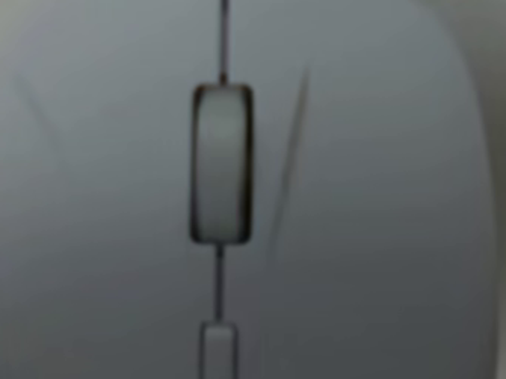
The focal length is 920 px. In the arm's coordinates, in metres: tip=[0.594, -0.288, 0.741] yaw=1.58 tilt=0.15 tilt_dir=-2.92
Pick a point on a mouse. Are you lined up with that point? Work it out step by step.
Mouse: pixel (224, 204)
Going straight down, the gripper lands at: (258, 296)
Gap right in the picture: about -0.004 m
Gap up in the picture: about 0.020 m
Picture right, in the arm's axes = (cos(yaw), sin(yaw)) = (cos(1.58), sin(1.58)) = (-0.009, 1.000)
Picture up, in the arm's axes = (-sin(yaw), cos(yaw)) = (-1.000, -0.009)
Move = gap right * picture right + gap up * picture up = -0.004 * (-0.009, 1.000) + 0.020 * (-1.000, -0.009) = (-0.020, -0.004) m
New position = tip + move = (0.594, -0.288) + (-0.020, -0.004) = (0.574, -0.292) m
Distance to move = sqrt((-0.020)^2 + (-0.004)^2) = 0.02040 m
Lined up (within 0.02 m)? 0.02040 >= 0.02, so no
